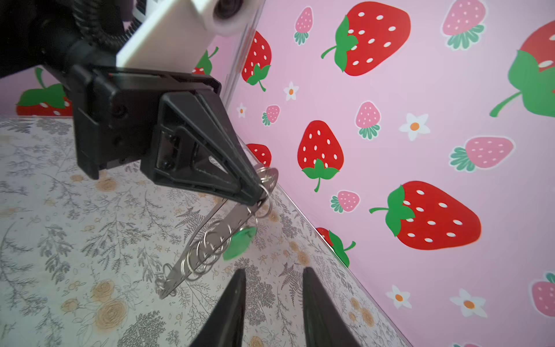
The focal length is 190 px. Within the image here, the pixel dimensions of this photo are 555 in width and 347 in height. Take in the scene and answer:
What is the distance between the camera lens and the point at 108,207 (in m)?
0.416

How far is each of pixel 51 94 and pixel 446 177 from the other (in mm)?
1033

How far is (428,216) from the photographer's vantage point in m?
0.489

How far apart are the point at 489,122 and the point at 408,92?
0.165m

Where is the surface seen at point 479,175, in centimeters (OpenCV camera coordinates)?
(44.7, 1.3, 42.2)

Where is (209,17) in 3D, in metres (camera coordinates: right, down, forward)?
(-0.035, -0.076, 0.104)

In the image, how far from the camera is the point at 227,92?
868mm

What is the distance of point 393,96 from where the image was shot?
504mm

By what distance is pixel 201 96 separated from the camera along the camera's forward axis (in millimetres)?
132

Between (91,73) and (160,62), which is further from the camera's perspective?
(160,62)

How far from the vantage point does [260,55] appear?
75.9 centimetres

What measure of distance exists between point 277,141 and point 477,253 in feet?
2.029

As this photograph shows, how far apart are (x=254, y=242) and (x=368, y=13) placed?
2.111ft

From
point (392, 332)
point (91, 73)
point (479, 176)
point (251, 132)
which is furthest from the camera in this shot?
point (251, 132)

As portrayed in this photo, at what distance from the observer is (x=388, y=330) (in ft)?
1.724

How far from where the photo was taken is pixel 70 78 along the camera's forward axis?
0.312ft

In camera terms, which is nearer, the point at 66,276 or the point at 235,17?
the point at 235,17
